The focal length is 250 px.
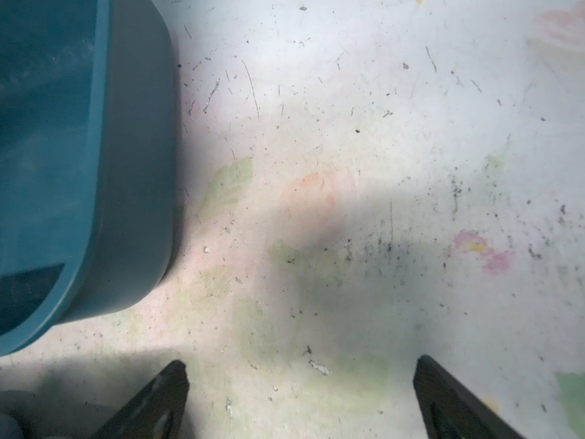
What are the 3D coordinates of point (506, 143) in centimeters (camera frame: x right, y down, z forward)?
(11.6, -3.8, 13.5)

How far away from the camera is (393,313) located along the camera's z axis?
0.432 feet

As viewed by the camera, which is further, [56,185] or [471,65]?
[56,185]

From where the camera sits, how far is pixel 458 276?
12.8 cm

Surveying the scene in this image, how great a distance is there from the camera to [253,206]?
16.5 centimetres

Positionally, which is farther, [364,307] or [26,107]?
[26,107]

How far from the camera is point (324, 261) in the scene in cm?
14.7

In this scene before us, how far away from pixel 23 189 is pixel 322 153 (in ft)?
0.873

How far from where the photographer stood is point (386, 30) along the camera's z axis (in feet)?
0.549

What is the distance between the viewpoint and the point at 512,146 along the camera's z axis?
13.4 centimetres

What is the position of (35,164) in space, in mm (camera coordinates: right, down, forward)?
(-231, -46, 222)

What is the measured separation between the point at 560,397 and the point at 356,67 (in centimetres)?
19.5

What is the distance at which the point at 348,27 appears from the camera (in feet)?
0.575

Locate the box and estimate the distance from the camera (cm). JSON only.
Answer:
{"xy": [129, 152], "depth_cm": 12.6}

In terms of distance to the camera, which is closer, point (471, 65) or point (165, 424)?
point (165, 424)

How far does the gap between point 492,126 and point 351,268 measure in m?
0.107

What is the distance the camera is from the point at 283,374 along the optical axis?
0.139 m

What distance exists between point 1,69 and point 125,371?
295 millimetres
